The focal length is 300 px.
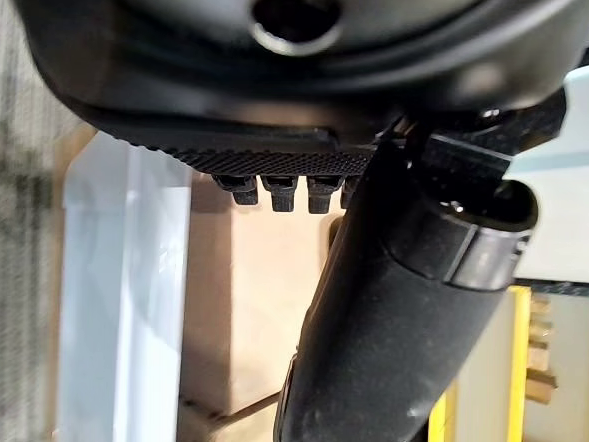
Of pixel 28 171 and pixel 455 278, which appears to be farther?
pixel 28 171

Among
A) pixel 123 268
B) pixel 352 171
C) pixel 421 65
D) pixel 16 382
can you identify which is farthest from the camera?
pixel 16 382

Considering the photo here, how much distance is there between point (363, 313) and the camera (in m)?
0.067

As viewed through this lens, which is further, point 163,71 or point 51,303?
point 51,303

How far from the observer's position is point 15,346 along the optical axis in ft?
1.544

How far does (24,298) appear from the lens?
1.577 feet

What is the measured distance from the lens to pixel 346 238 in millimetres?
69

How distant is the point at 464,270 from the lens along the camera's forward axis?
0.188ft

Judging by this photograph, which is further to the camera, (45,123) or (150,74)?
(45,123)

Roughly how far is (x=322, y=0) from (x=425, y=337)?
0.214 ft

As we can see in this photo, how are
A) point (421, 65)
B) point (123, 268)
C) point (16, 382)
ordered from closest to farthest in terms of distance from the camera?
point (421, 65), point (123, 268), point (16, 382)

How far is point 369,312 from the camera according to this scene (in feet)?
0.217

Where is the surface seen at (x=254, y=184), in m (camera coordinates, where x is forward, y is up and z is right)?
(0.152, 0.018, -0.020)

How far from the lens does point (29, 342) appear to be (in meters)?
0.483

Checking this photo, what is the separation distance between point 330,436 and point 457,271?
59 millimetres

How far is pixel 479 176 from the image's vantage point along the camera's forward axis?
5.7cm

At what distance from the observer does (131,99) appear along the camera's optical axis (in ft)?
0.183

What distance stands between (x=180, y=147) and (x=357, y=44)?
0.144 ft

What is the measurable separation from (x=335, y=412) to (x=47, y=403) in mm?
632

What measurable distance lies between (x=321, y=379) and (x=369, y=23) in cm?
7.7

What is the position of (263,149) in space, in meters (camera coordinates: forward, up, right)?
(0.067, 0.015, -0.007)

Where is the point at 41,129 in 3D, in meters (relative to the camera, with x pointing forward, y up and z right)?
(0.499, 0.143, -0.397)

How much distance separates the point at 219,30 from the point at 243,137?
0.063ft
